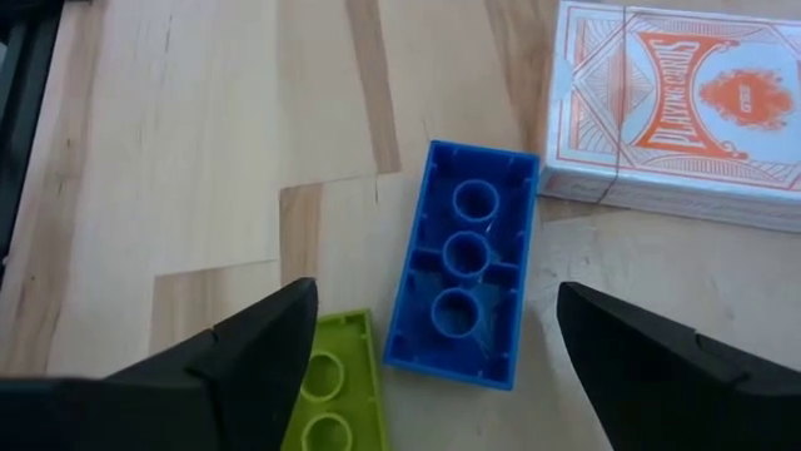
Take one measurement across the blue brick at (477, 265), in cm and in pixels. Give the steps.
Physical size: about 3.1 cm
Edge pixels: (405, 255), (526, 273)
Apparent size = sqrt((526 - 405)^2 + (273 - 255)^2) = 122 px
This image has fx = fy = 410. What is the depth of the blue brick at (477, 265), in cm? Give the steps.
Depth = focal length * physical size / apparent size = 410 * 3.1 / 122 = 10.4 cm
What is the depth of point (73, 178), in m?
0.153
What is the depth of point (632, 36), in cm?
13.3
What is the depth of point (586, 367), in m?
0.093
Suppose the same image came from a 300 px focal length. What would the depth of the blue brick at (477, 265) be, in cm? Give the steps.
Depth = focal length * physical size / apparent size = 300 * 3.1 / 122 = 7.6 cm
